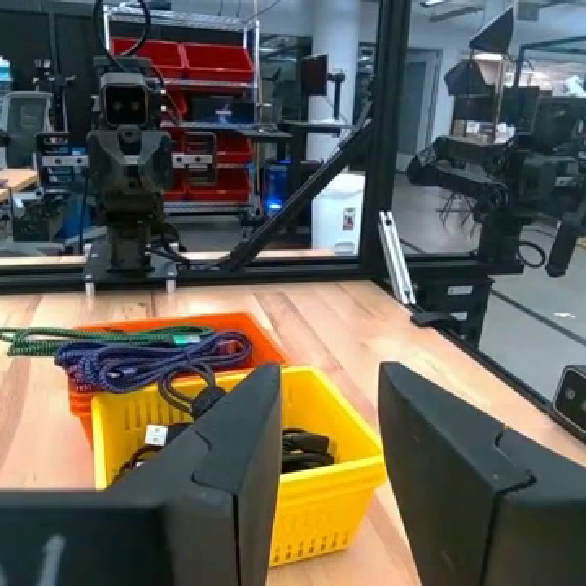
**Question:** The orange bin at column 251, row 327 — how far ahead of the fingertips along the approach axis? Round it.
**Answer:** 33cm

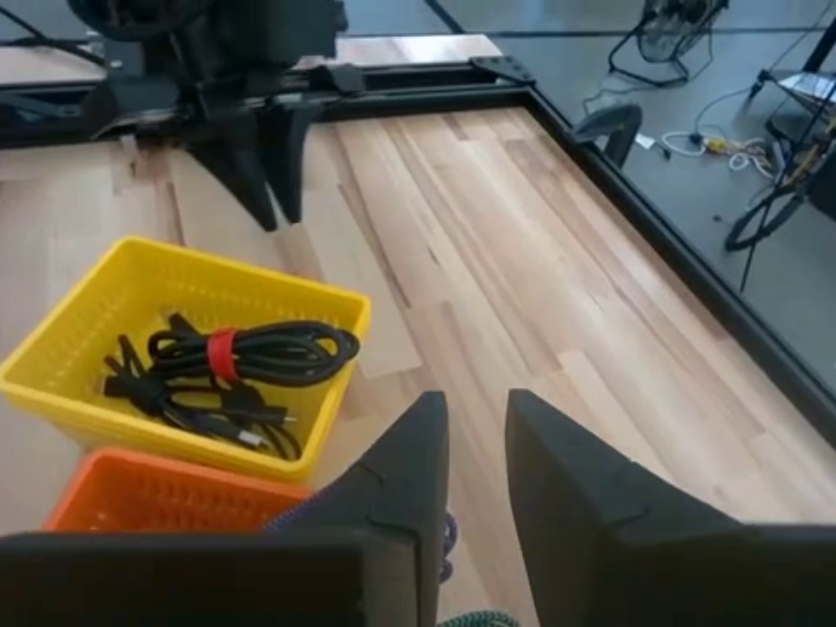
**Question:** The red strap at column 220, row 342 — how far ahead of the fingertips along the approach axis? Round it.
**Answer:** 17cm

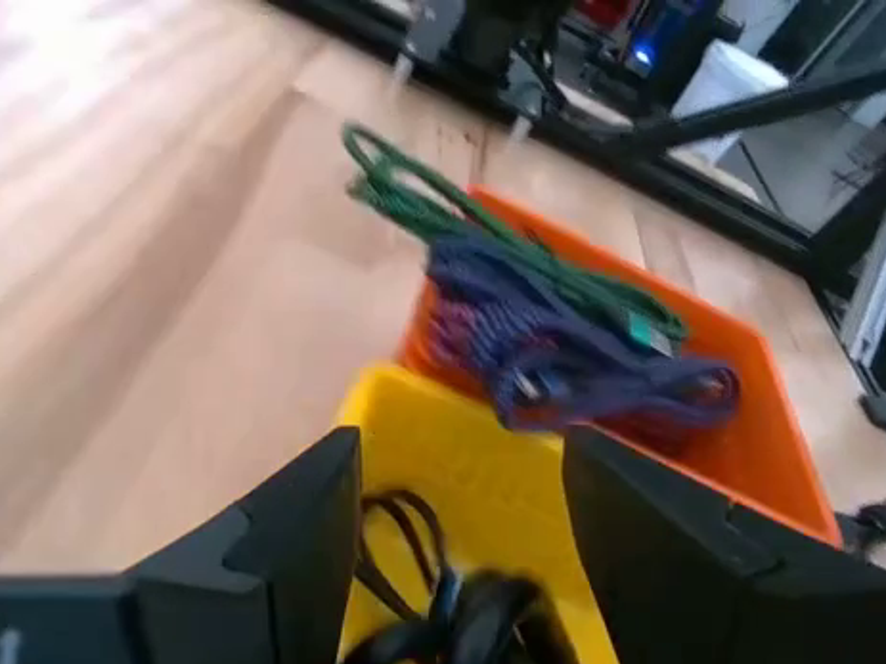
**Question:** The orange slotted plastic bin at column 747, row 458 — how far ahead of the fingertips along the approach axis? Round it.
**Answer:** 12cm

